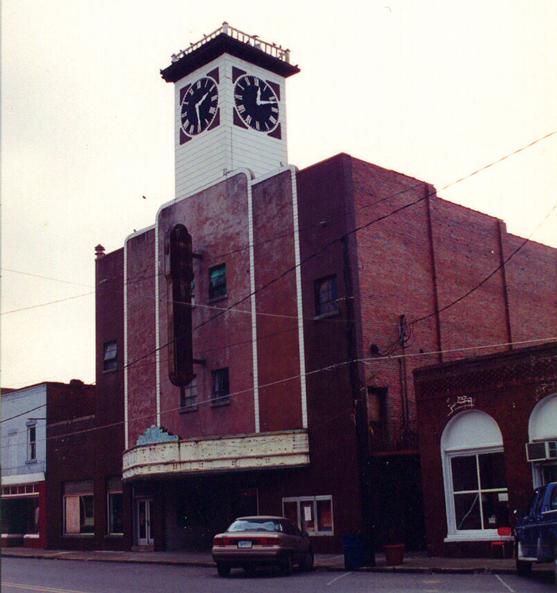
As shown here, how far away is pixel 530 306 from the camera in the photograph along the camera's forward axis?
35750mm

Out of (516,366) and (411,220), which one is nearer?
(516,366)

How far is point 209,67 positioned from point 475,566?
26.4m

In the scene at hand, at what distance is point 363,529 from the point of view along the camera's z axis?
22.9 m

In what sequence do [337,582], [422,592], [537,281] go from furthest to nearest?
1. [537,281]
2. [337,582]
3. [422,592]

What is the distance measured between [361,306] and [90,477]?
1764 cm

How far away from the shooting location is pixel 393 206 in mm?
29438

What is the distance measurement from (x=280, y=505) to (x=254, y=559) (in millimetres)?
8428

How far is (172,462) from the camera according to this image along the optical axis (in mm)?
29484

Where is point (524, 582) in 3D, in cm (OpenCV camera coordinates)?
(491, 571, 1570)

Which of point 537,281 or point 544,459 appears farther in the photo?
point 537,281

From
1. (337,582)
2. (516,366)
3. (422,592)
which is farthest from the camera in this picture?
(516,366)

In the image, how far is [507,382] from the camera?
21.1 m

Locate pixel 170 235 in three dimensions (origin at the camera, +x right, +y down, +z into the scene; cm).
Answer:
(-438, -249, 3203)

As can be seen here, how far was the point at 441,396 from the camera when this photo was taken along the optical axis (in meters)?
22.9

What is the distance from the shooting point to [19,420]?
141ft

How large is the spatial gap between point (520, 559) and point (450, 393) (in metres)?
6.41

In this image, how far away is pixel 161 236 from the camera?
3509 cm

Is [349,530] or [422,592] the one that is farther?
[349,530]

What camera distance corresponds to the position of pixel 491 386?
21.5 metres

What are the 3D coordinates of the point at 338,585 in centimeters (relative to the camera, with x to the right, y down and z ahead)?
(126, 612, 1667)

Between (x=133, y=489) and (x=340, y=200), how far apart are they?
52.7ft

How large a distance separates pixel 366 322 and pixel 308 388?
3.13 m
